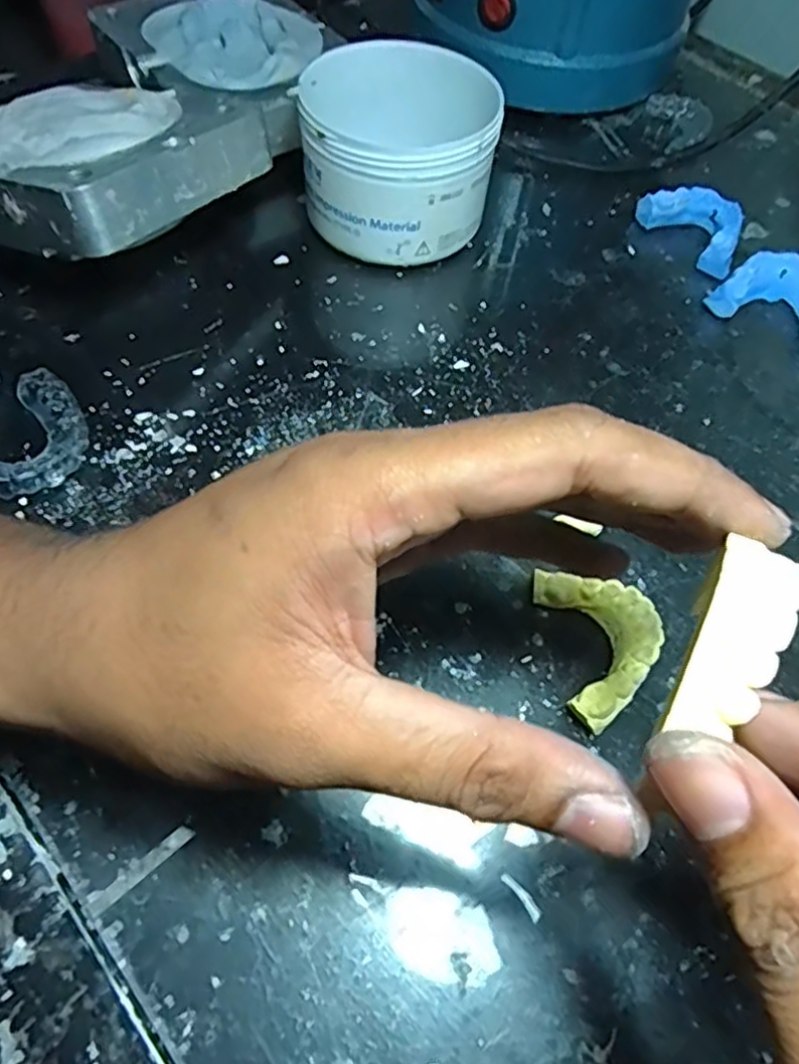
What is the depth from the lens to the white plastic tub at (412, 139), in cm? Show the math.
Edges: (395, 39), (395, 267)
Real span across the view ≈ 11.1 cm
Span in pixels = 267 - 39 = 228 px
Focal length ≈ 680 px
Distance from the camera = focal length × real span / span in pixels = 680 × 11.1 / 228 = 33.1 cm
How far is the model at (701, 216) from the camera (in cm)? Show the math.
Edges: (637, 200), (734, 253)
Real span across the view ≈ 5.8 cm
Span in pixels = √((734 - 637)² + (253 - 200)²) = 111 px
Distance from the camera = focal length × real span / span in pixels = 680 × 5.8 / 111 = 35.5 cm
